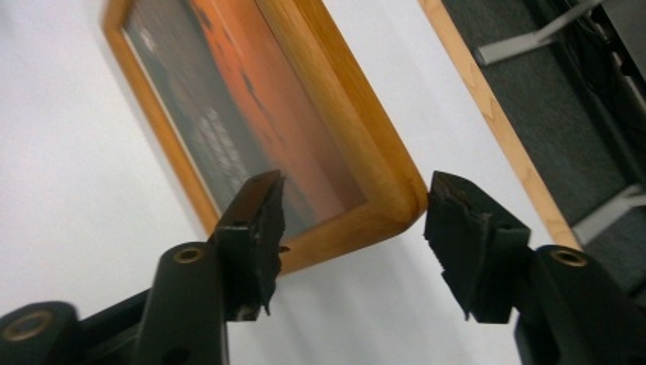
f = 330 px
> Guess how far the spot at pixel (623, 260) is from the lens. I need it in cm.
125.5 cm
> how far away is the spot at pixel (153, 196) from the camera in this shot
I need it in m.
0.187 m
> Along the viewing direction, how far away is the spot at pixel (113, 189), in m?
0.181 m
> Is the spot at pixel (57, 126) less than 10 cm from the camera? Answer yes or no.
no
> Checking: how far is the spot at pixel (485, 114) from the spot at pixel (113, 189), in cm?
29.7 cm
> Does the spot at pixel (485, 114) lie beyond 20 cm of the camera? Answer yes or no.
yes
